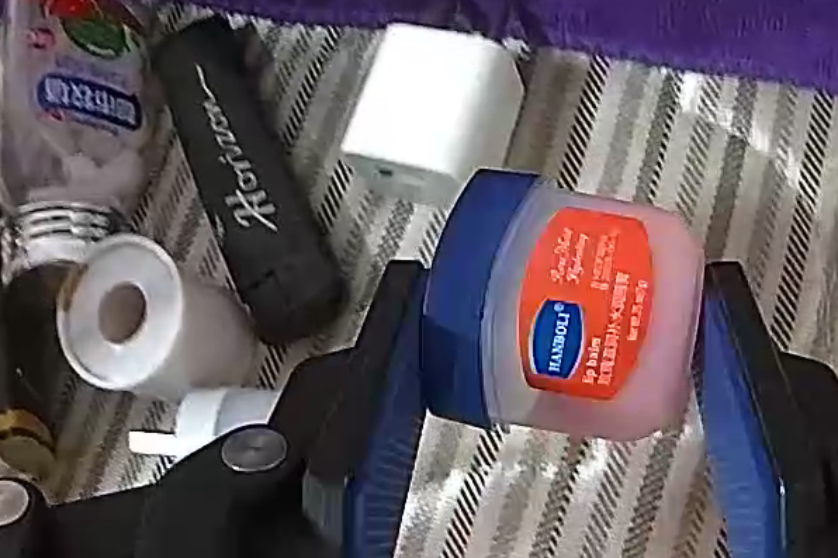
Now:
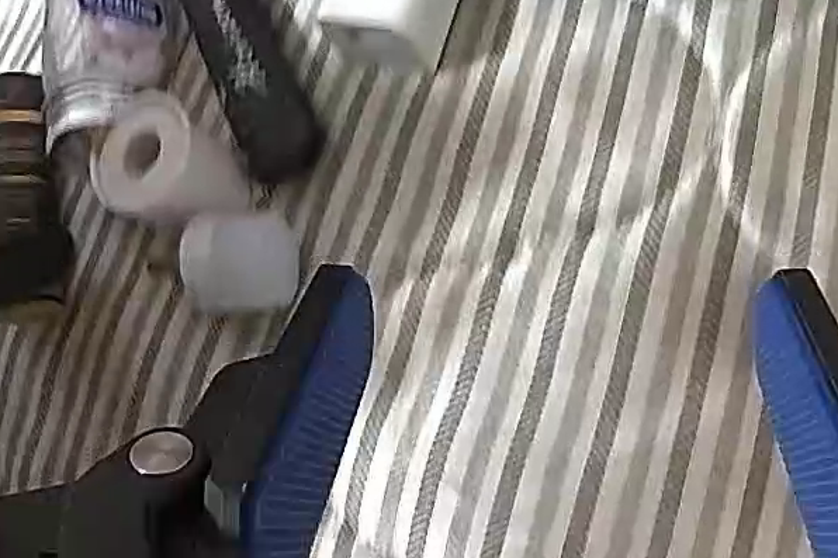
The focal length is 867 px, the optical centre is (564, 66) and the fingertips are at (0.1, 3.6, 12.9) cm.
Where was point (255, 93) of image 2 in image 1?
[259, 228]
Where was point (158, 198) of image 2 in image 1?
[142, 374]
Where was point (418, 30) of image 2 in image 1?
[467, 168]
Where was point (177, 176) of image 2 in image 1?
[166, 348]
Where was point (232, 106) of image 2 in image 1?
[230, 242]
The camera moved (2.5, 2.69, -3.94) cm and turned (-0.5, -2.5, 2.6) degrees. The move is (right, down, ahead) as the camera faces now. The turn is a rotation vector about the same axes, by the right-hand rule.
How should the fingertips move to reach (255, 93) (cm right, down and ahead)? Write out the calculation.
In image 1: (259, 228)
Lens distortion: large, but it mostly cancels out here
Corrected for the turn = (259, 228) rotated by (0.5, 2.5, -2.6) degrees = (309, 231)
Shift in y = 231 − 93 = 138 px
Pixels from centre = 231 − 66 = 165 px
Depth = (focal length × move down − pixels from centre × move ahead) / shift = (867 × 2.69 − 165 × (-3.94)) / 138 = (2332.23 − (-650.1)) / 138 = 2982.33 / 138 = 21.6 cm
Right of the camera ≈ -8.1 cm
Down from the camera ≈ 0.7 cm
From the fingertips = (right, down, depth) − fingertips = (-8.1, 0.7, 21.6) − (0.1, 3.6, 12.9) = (-8.2, -2.9, 8.7) cm
Would the fingertips close on that exact spot? no
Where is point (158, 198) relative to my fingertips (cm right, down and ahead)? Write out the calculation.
In image 1: (142, 374)
Lens distortion: too large to triangulate
Estimated depth ≈ 17.7 cm
Right of the camera ≈ -9.1 cm
Down from the camera ≈ 3.0 cm
From the fingertips = (right, down, depth) − fingertips = (-9.1, 3.0, 17.7) − (0.1, 3.6, 12.9) = (-9.2, -0.6, 4.8) cm
Would the fingertips close on that exact spot? no
